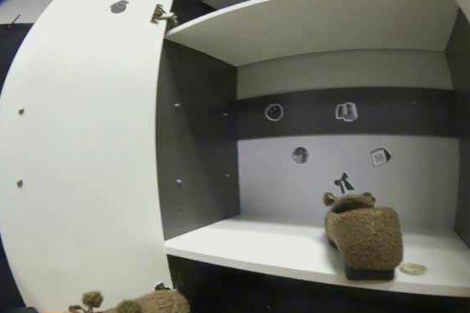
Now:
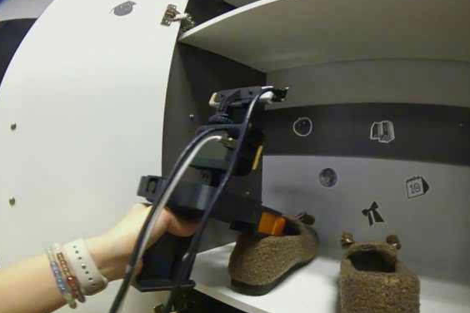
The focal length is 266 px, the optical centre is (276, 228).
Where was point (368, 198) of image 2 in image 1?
[338, 170]
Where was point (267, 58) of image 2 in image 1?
[240, 53]
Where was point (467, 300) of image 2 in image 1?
[439, 245]
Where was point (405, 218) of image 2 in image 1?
[373, 185]
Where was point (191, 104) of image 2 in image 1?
[175, 94]
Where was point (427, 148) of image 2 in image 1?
[386, 124]
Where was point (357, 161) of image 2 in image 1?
[325, 138]
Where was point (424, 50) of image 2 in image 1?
[381, 41]
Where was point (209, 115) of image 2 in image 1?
[192, 104]
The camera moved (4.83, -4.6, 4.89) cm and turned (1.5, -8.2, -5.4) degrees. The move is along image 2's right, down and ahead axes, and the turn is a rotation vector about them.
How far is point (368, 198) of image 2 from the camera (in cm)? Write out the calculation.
Match in image 1: (338, 170)
Lens distortion: too large to triangulate
Depth ≈ 47.8 cm
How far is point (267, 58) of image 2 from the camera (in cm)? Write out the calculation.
Match in image 1: (240, 53)
Lens distortion: too large to triangulate
Depth ≈ 45.3 cm
